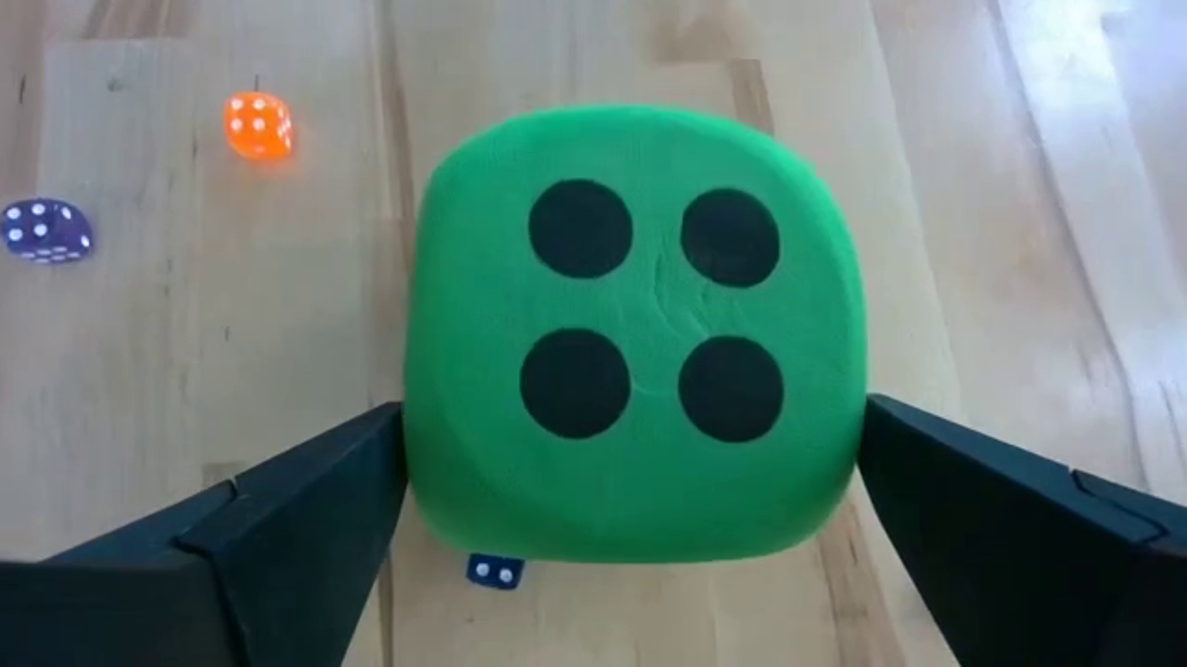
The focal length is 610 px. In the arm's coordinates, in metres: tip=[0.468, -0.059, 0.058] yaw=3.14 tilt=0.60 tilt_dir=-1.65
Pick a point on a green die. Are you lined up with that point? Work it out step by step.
Green die: pixel (635, 382)
Going straight down, the gripper lands at: (649, 431)
Error right in the image ≈ -0.004 m
Error up in the image ≈ 0.006 m
Image right, in the arm's axes = (cos(yaw), sin(yaw)) = (cos(3.14), sin(3.14)) = (-1.000, 0.002)
Image up, in the arm's axes = (-sin(yaw), cos(yaw)) = (-0.002, -1.000)
Move = error right × image right + error up × image up = -0.004 × (-1.000, 0.002) + 0.006 × (-0.002, -1.000) = (0.004, -0.006) m
Target = tip + move = (0.468, -0.059) + (0.004, -0.006) = (0.472, -0.065) m
Distance to move = √(0.004² + (-0.006)²) = 0.007 m
Lined up (within 0.02 m)? 0.007 < 0.02, so yes
